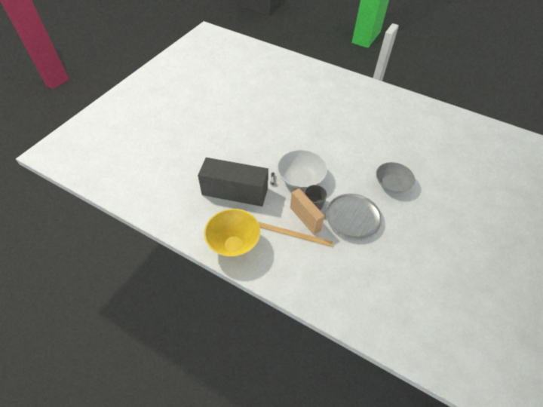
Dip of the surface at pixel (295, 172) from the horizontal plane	3 degrees
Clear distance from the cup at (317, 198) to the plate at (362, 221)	0.01 meters
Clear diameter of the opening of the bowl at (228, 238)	0.15 meters
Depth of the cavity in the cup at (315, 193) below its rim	0.05 meters
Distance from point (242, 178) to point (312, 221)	0.24 meters
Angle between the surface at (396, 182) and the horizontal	0 degrees
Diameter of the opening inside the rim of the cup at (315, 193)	0.07 meters
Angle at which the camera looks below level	53 degrees
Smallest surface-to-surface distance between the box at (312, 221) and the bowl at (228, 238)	0.14 meters
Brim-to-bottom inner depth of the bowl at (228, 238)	0.07 meters
